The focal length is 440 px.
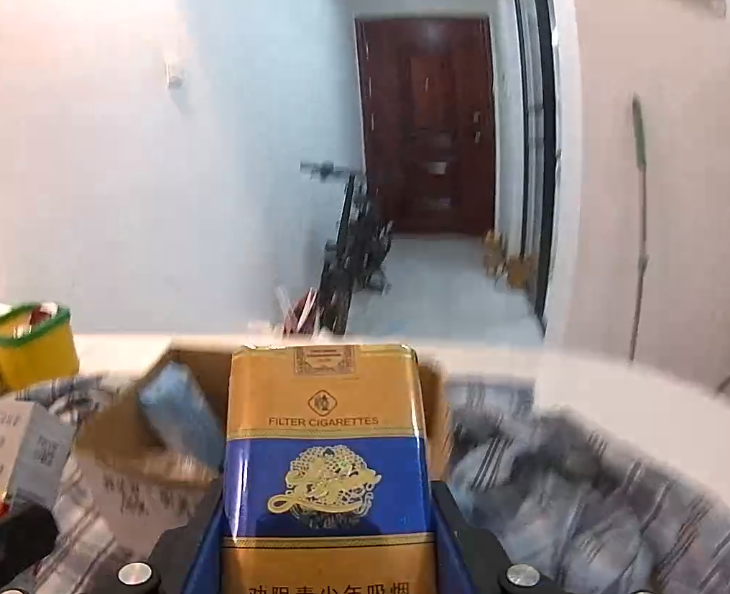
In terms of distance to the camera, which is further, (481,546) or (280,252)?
(280,252)

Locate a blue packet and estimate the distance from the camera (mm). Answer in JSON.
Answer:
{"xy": [174, 413], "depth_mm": 275}

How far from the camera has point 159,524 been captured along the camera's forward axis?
8.24 inches

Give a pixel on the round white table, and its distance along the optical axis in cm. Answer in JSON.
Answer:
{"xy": [685, 413], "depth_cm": 38.0}

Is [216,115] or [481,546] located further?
[216,115]

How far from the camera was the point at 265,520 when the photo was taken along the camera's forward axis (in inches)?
3.48

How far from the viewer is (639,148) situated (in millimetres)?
1193

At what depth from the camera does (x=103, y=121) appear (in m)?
0.931

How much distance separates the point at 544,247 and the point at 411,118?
80.76 inches

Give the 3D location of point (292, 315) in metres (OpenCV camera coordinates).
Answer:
(-0.282, 0.070, 1.721)

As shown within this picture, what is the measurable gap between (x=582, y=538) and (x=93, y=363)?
589 mm

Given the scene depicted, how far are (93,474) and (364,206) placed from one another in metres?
2.395

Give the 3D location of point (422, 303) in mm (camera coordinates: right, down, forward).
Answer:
(348, 37, 2692)

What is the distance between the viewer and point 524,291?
2892mm

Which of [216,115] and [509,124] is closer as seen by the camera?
[216,115]

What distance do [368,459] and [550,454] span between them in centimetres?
25.7

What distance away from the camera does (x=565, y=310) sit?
1502 millimetres

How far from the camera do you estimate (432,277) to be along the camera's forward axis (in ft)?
10.369

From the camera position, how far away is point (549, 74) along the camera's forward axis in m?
2.047
